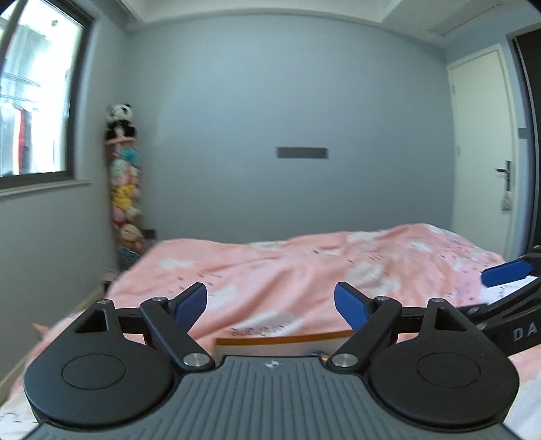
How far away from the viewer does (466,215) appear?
202.1 centimetres

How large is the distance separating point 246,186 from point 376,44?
1858mm

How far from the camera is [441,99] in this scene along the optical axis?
1.882 metres

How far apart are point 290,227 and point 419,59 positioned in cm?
218.1

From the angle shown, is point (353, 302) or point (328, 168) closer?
point (353, 302)

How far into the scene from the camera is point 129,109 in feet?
5.447

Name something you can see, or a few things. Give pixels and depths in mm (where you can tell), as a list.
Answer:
- pink quilt (304, 267): 644 mm
- white door (480, 152): 1722 mm
- window (34, 88)

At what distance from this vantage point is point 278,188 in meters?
2.005

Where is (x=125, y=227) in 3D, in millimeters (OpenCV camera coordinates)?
(-1170, 6, 1780)

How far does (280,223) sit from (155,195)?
1.084m

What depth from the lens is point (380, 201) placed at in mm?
2055

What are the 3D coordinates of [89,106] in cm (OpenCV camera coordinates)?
(-134.6, -88.6, 134.4)

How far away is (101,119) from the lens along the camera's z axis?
1515mm

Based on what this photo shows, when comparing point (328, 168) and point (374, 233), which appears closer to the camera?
point (374, 233)

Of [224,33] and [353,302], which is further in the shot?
[224,33]

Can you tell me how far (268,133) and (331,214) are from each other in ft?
2.749

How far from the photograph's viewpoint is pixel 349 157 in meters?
1.980

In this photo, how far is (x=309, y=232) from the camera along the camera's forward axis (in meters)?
2.076
